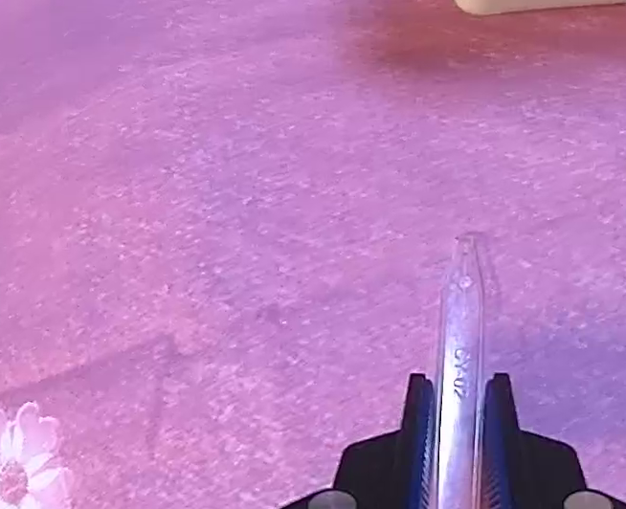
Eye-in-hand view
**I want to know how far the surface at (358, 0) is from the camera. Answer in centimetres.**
It's 20.7 centimetres away.

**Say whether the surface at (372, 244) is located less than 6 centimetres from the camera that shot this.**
no

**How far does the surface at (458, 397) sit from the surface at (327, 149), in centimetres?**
Estimated: 8.2 centimetres.

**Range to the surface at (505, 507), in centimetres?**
7.8 centimetres or so.

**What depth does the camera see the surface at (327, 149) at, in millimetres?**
171 millimetres, roughly.

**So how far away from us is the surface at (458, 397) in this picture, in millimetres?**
Roughly 125 millimetres from the viewpoint.

